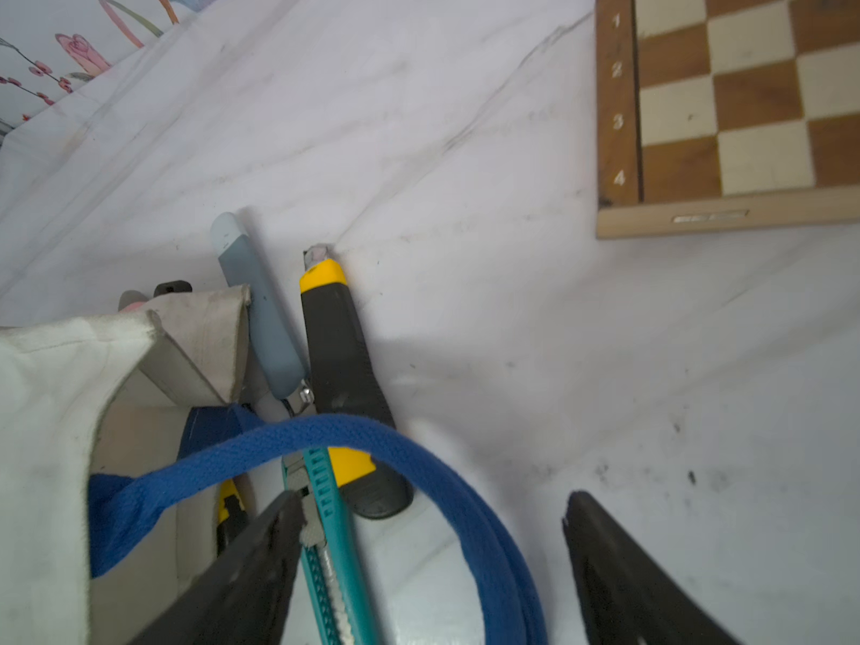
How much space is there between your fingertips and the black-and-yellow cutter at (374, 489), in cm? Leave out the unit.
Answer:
9.1
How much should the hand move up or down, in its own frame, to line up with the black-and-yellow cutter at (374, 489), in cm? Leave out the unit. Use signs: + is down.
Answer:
6.4
